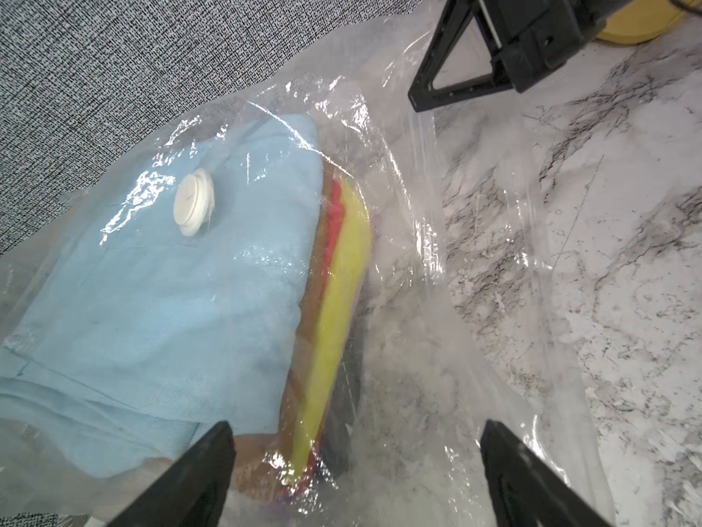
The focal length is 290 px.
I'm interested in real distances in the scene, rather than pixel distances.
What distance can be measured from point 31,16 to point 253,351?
1.687 ft

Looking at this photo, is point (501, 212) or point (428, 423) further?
point (501, 212)

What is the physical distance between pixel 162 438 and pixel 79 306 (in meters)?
0.130

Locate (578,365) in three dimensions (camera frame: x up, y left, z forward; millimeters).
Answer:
(-77, -183, 235)

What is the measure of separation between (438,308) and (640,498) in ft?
0.595

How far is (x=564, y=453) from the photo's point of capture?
217mm

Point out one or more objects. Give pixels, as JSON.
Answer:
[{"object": "bag", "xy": [399, 228]}]

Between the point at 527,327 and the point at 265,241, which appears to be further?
the point at 527,327

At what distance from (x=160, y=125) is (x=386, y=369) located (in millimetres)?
525

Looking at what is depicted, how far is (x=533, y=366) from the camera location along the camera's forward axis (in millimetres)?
246

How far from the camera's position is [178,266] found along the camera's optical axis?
0.219 meters

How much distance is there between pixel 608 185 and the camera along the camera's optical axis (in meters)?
0.280

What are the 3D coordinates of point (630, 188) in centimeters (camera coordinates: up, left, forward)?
(6.5, -25.9, 27.2)

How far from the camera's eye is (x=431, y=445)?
25.0cm

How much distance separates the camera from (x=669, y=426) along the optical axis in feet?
0.663

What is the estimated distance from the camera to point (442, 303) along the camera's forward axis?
0.294 meters

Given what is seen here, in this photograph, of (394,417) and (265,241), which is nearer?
(265,241)

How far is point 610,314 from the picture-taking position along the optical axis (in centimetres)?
24.0
